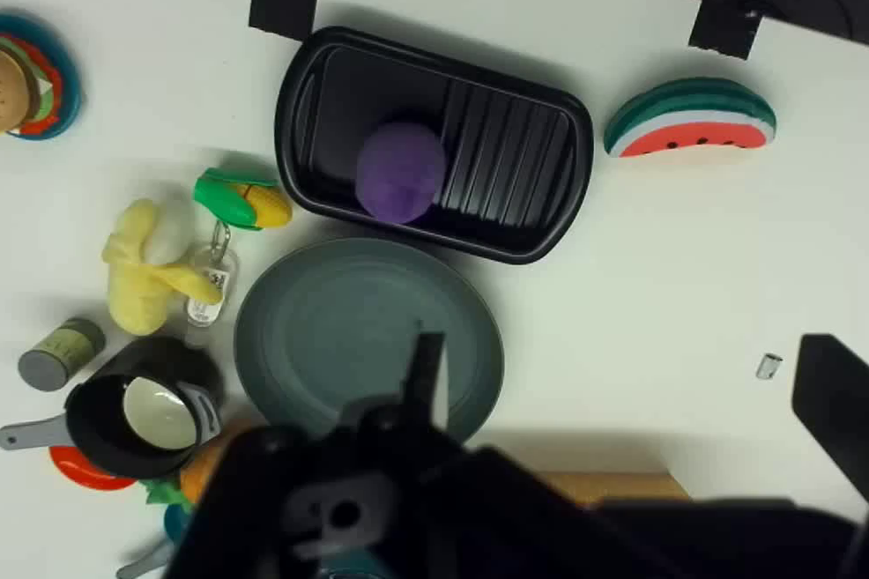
- Would the purple toy overhang the gripper more than the black tray at (363, 82) does?
- no
- If someone claimed the black tray at (363, 82) is larger than the purple toy, would they be in error?
- no
